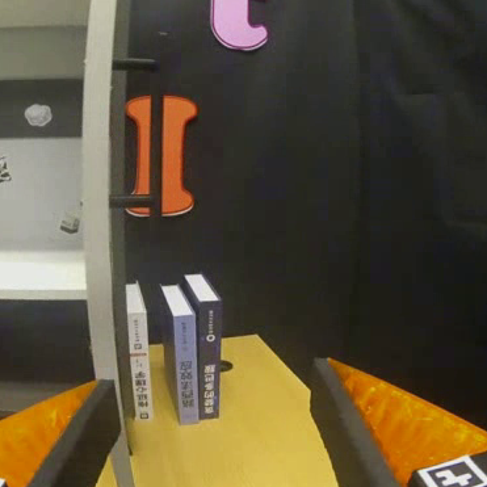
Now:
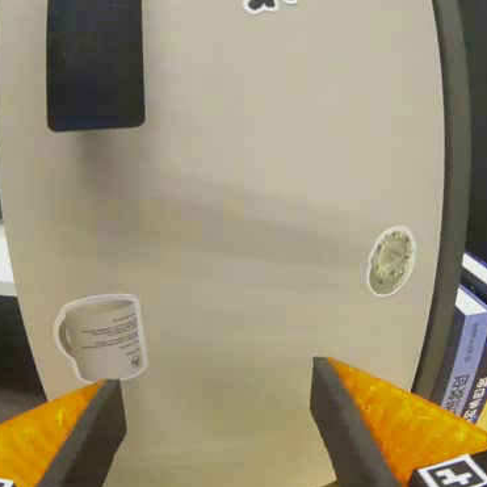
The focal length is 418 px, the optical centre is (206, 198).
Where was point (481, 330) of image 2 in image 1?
[189, 327]
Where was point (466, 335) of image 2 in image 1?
[178, 330]
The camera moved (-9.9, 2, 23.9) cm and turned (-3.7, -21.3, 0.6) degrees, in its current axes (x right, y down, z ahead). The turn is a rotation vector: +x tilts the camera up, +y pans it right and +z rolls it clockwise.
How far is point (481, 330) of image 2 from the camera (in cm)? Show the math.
Match in image 1: (189, 327)
Lens distortion: too large to triangulate
Estimated depth ≈ 37.1 cm
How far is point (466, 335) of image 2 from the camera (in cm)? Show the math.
Match in image 1: (178, 330)
Lens distortion: too large to triangulate
Estimated depth ≈ 37.5 cm
